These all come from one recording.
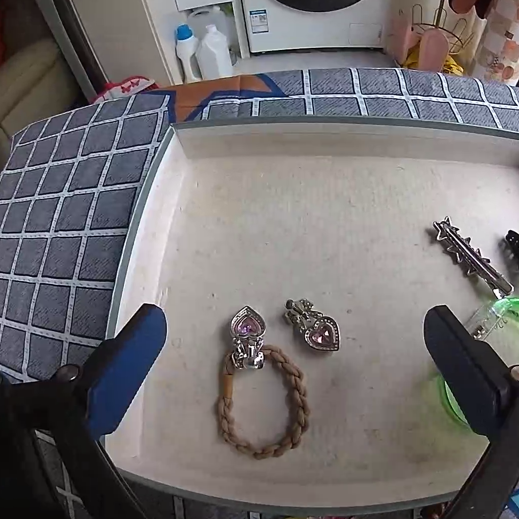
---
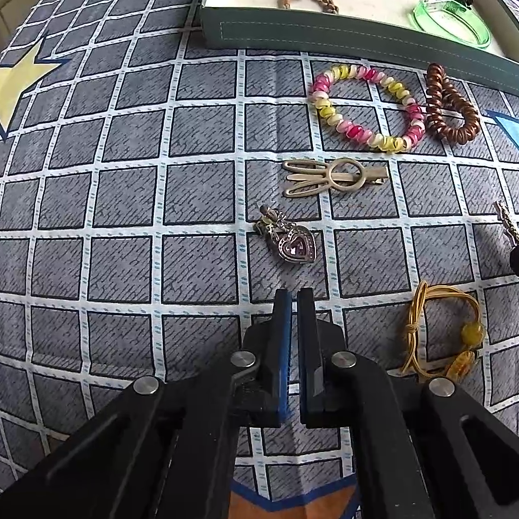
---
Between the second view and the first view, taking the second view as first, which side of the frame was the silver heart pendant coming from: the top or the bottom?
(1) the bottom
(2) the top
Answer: 2
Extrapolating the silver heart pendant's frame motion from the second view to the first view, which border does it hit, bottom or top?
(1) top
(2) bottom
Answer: 2
